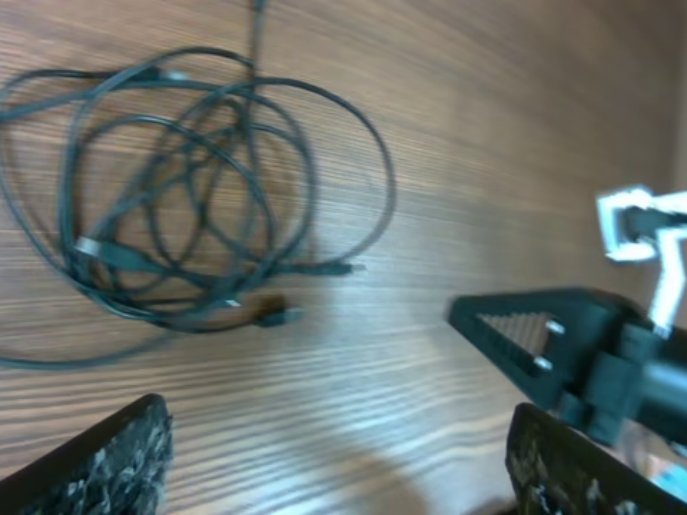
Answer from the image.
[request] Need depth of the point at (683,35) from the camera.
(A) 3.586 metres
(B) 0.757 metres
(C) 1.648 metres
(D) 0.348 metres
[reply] B
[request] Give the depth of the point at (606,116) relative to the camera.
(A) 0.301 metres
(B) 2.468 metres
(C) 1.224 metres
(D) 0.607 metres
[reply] D
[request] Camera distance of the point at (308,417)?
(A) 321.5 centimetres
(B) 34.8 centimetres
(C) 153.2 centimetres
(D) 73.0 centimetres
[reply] B
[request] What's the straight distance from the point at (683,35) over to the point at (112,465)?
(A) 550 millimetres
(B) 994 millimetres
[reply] B
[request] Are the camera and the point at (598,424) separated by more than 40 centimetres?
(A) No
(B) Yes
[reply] A
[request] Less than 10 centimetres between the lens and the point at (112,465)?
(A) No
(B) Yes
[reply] B
